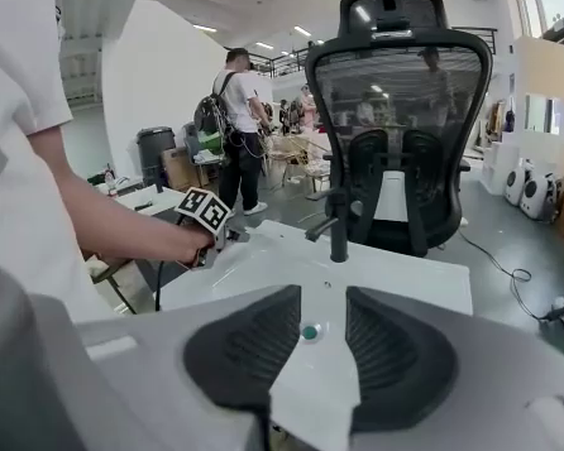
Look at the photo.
The spot at (277, 17) and the spot at (319, 318): which one is nearer to the camera?
Answer:
The spot at (319, 318)
How far away does the spot at (271, 253) sit from the point where this was shot?
Answer:
0.527 meters
Would the spot at (154, 145) be more than 2 meters from the camera in this shot? Reply YES or NO.
Answer:
YES
Pick the nearer of the spot at (425, 240) and the spot at (180, 236).
Answer:
The spot at (180, 236)
Depth reading at the spot at (395, 226)?
Answer:
0.540 meters
So how far is the spot at (154, 145) from the spot at (277, 17)?
Answer:
4.550 meters
